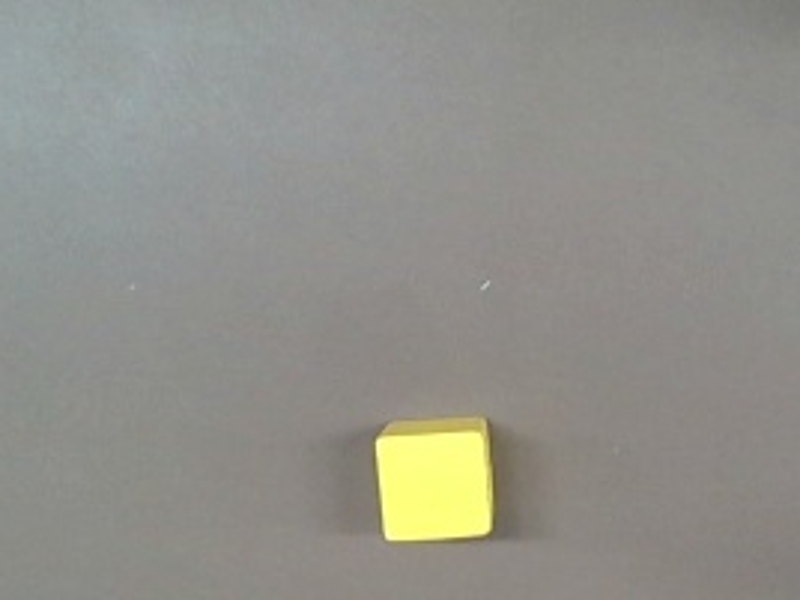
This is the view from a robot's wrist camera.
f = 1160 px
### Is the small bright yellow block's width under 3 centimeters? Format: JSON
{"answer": false}

